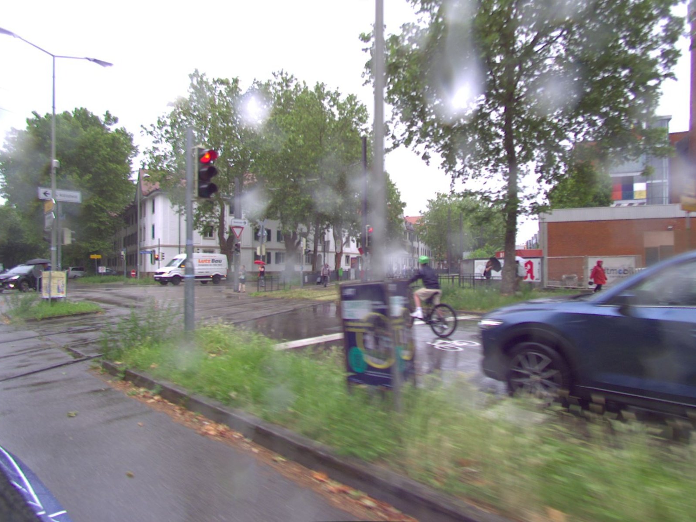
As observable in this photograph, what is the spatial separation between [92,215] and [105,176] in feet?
15.4

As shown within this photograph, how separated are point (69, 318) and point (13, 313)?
134 cm

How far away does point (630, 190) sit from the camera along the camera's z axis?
4717cm

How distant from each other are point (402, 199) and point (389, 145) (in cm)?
5654

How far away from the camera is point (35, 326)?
10.8 m

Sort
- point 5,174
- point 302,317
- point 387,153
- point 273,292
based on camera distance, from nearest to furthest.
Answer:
1. point 387,153
2. point 302,317
3. point 273,292
4. point 5,174

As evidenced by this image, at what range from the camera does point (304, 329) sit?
29.5m

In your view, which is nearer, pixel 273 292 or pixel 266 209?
pixel 273 292

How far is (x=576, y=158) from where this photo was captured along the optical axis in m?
18.3

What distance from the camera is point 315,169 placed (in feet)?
102

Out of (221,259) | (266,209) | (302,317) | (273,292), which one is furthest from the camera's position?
(221,259)

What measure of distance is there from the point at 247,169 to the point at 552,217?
104 ft

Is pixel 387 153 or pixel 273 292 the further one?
pixel 273 292

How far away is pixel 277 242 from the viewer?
5942 cm

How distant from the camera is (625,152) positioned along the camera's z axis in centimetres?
1482

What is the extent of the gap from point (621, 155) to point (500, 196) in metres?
4.49

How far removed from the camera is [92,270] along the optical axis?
5426 centimetres

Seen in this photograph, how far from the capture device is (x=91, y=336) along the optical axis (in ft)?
30.1

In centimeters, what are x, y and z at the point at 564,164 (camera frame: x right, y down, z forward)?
(997, -432, 1951)

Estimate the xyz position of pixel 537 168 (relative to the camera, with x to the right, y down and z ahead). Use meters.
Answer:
(8.24, -3.87, 18.50)

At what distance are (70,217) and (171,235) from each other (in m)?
12.5

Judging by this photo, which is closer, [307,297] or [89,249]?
[307,297]

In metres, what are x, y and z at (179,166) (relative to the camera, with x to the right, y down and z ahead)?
(-14.70, -8.00, 38.55)
